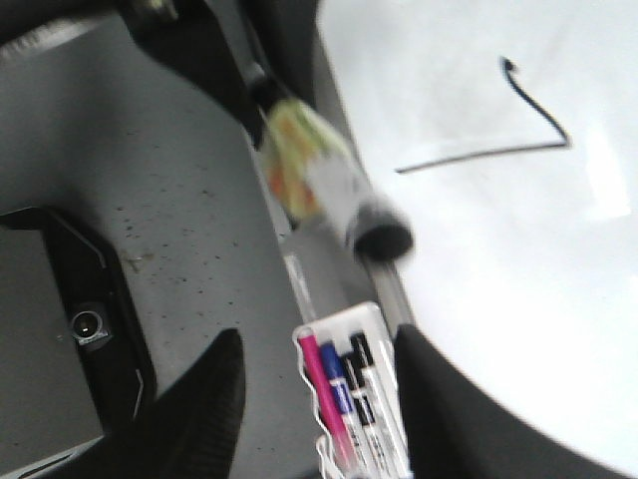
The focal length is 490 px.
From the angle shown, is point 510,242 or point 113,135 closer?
point 510,242

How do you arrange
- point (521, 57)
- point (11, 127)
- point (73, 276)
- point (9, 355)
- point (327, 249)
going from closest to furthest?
point (521, 57) < point (327, 249) < point (9, 355) < point (73, 276) < point (11, 127)

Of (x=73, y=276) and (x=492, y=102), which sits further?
(x=73, y=276)

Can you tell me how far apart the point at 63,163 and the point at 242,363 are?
1.13 metres

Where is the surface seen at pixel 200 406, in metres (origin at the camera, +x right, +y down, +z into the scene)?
(-0.020, 0.028, 0.079)

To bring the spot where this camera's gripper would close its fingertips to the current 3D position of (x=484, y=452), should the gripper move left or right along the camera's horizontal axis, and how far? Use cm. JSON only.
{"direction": "right", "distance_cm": 2.1}

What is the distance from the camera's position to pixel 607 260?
0.24 meters

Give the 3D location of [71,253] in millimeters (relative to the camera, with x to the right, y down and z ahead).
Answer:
(-460, 45, 900)

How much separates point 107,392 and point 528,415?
79.3cm

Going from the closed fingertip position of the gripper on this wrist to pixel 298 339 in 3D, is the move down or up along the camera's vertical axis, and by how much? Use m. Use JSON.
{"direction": "down", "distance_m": 0.067}

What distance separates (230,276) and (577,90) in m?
0.94

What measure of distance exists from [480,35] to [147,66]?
1071 millimetres

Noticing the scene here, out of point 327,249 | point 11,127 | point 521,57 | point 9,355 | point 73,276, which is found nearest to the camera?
point 521,57

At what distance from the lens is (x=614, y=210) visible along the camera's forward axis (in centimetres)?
23.5

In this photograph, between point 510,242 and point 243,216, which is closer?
point 510,242

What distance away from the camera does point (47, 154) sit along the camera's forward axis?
1.07m

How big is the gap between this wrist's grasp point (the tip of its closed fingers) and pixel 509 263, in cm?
18.0

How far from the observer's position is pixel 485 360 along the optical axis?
0.915 feet

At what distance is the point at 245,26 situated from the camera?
0.571 ft

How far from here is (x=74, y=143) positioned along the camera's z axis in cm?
108.8

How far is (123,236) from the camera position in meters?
1.07

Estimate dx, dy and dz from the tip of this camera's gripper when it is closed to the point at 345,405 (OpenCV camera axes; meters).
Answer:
(0.019, 0.125, 0.317)

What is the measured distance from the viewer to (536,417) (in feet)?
0.87

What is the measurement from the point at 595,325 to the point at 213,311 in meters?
0.92

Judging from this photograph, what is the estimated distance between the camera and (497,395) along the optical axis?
0.28 metres

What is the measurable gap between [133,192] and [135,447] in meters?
1.11

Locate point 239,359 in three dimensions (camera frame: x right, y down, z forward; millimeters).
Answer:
(-16, 26, 96)
